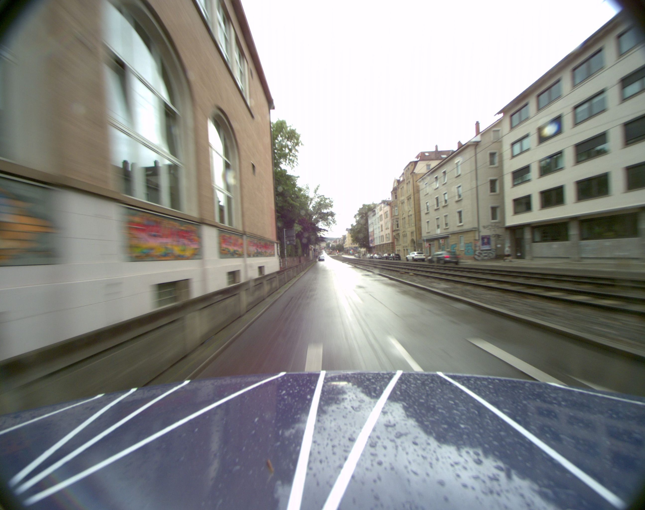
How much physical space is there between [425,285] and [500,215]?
2645 centimetres

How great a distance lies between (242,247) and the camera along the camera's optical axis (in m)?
11.8

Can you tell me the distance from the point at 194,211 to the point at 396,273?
13.1 metres

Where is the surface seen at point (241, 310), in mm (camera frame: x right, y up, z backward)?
(-1993, -1270, -5465)

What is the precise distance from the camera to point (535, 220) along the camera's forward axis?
21547 millimetres

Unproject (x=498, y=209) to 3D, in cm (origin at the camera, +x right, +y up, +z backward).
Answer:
(2180, 602, -2829)

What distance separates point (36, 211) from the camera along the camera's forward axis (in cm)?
336

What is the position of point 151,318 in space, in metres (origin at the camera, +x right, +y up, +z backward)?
(-4.11, -1.46, -5.39)

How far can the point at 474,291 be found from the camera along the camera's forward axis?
802cm

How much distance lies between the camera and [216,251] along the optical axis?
8.68 meters

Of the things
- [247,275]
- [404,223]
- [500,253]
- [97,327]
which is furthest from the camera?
[404,223]

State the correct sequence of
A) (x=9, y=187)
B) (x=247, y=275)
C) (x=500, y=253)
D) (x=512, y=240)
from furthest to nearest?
(x=500, y=253), (x=512, y=240), (x=247, y=275), (x=9, y=187)

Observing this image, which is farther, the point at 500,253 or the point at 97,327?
the point at 500,253

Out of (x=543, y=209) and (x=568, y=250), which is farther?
(x=543, y=209)

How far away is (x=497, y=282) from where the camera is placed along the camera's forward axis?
994 cm

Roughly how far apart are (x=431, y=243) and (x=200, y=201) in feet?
119

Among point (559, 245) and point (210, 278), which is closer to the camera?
point (210, 278)

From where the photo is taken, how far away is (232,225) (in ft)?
38.3

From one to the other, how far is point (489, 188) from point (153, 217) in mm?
34186

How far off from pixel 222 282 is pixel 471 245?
99.7ft

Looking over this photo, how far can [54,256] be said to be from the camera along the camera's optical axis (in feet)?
11.7

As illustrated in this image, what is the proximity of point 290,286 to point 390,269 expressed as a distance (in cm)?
1080

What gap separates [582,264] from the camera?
15.9 meters
